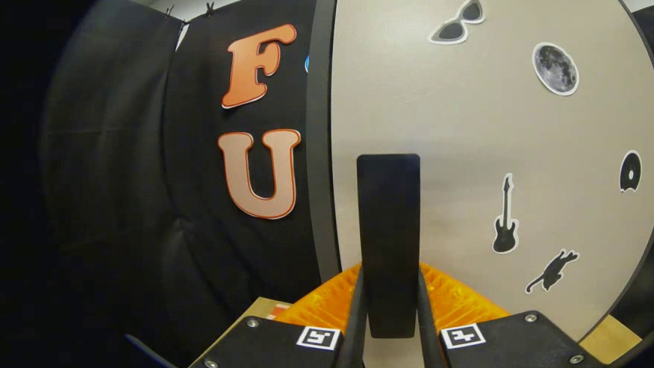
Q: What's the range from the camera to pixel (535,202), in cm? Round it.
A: 12 centimeters
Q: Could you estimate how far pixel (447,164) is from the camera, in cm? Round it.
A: 13 centimeters
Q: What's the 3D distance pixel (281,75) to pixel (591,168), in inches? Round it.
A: 29 inches
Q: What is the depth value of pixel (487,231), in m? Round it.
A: 0.13 meters
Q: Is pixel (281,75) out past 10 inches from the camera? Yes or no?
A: yes
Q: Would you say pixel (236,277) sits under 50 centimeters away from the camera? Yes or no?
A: no
